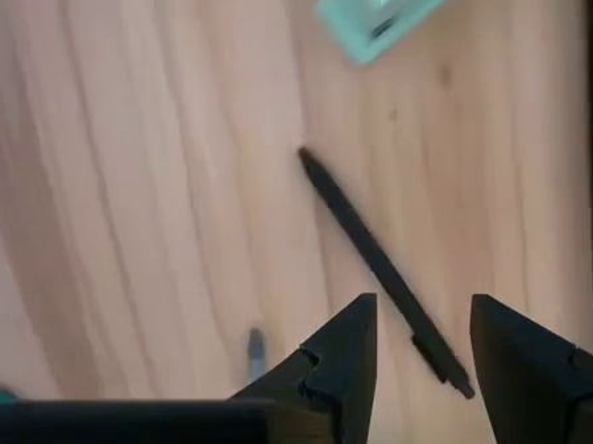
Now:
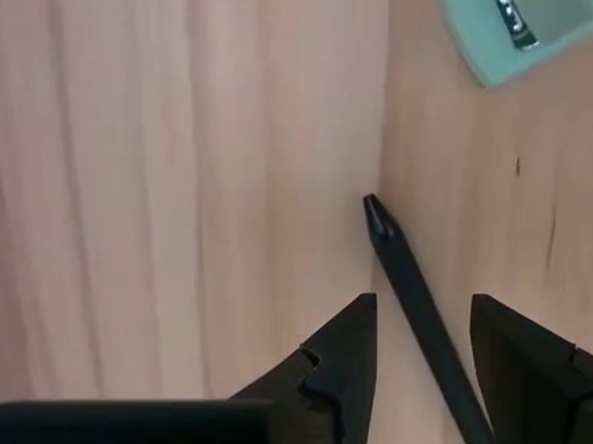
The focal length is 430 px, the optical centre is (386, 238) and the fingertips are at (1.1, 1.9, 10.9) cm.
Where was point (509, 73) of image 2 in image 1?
[370, 55]
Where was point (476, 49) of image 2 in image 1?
[347, 42]
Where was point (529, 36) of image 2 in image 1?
[377, 30]
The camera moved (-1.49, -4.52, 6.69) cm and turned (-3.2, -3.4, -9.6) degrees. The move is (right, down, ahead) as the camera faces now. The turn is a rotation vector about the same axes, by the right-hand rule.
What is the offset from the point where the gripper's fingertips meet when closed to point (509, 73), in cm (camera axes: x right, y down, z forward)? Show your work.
In image 1: (370, 55)
Lens distortion: small
Corrected for the turn = (370, 55) rotated by (3.2, 3.4, 9.6) degrees = (429, 28)
Shift in x = 429 - 509 = -80 px
Pixels from centre = 429 - 386 = 43 px
Depth = (focal length * move right - pixels from centre * move ahead) / shift = (430 * (-1.49) - 43 * 6.69) / (-80) = (-640.7 - 287.67) / (-80) = -928.37 / (-80) = 11.6 cm
Right of the camera = (x - centre x) * depth / focal length = (509 - 386) * 11.6 / 430 = 3.3 cm
Down from the camera = (y - centre y) * depth / focal length = (73 - 238) * 11.6 / 430 = -4.5 cm
From the fingertips = (right, down, depth) - fingertips = (3.3, -4.5, 11.6) - (1.1, 1.9, 10.9) = (2.2, -6.4, 0.7) cm
Between the fingers? no
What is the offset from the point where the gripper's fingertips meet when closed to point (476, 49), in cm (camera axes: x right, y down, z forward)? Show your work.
In image 1: (347, 42)
Lens distortion: small
Corrected for the turn = (347, 42) rotated by (3.2, 3.4, 9.6) degrees = (408, 11)
Shift in x = 408 - 476 = -68 px
Pixels from centre = 408 - 386 = 22 px
Depth = (focal length * move right - pixels from centre * move ahead) / shift = (430 * (-1.49) - 22 * 6.69) / (-68) = (-640.7 - 147.18) / (-68) = -787.88 / (-68) = 11.6 cm
Right of the camera = (x - centre x) * depth / focal length = (476 - 386) * 11.6 / 430 = 2.4 cm
Down from the camera = (y - centre y) * depth / focal length = (49 - 238) * 11.6 / 430 = -5.1 cm
From the fingertips = (right, down, depth) - fingertips = (2.4, -5.1, 11.6) - (1.1, 1.9, 10.9) = (1.3, -7.0, 0.7) cm
Between the fingers? no
